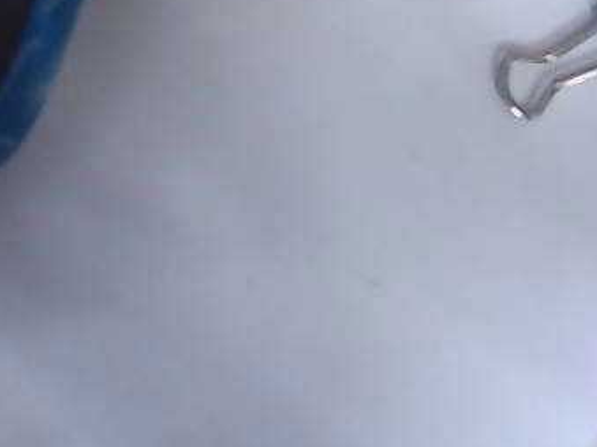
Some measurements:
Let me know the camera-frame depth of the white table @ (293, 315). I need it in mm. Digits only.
151
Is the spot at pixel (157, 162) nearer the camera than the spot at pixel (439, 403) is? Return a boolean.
True
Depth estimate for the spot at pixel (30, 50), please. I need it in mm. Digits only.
107
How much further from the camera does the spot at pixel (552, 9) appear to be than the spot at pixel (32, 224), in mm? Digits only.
40
